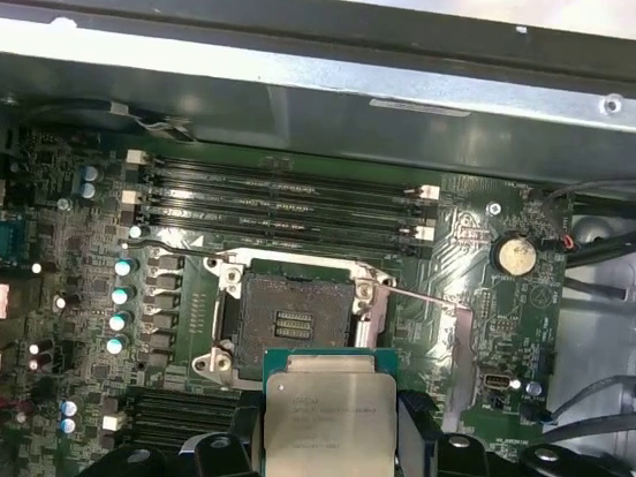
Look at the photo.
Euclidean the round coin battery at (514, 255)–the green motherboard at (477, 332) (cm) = 5
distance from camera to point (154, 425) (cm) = 24
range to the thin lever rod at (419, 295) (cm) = 25
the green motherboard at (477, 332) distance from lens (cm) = 25
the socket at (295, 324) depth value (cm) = 24
